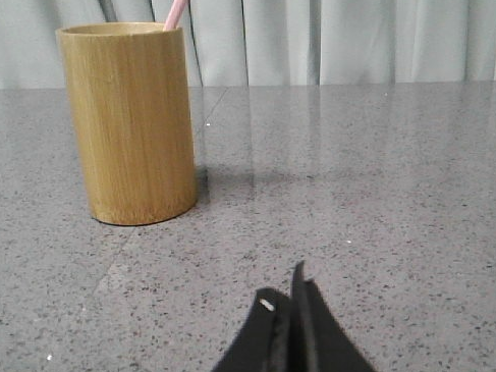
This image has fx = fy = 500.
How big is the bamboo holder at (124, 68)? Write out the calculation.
Actual size: about 15.1 cm
Opposite edges: (118, 22), (141, 223)
Apparent size = sqrt((141 - 118)^2 + (223 - 22)^2) = 202 px
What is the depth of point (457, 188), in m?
0.402
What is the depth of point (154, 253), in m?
0.323
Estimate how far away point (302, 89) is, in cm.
73.8
